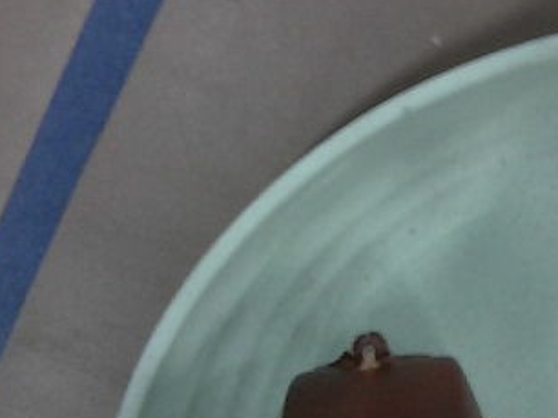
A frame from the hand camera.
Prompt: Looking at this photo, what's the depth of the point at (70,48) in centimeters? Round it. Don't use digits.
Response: fifteen centimetres

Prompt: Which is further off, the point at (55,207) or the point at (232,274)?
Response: the point at (55,207)

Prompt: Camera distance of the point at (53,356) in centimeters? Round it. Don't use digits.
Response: seventeen centimetres

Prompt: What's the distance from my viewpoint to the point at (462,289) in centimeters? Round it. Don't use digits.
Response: sixteen centimetres

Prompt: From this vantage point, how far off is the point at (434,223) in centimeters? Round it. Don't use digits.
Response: fifteen centimetres

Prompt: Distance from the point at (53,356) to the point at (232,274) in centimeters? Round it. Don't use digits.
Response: five centimetres

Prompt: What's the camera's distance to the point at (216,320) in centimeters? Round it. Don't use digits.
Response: fifteen centimetres

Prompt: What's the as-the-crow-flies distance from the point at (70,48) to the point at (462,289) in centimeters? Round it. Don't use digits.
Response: eight centimetres

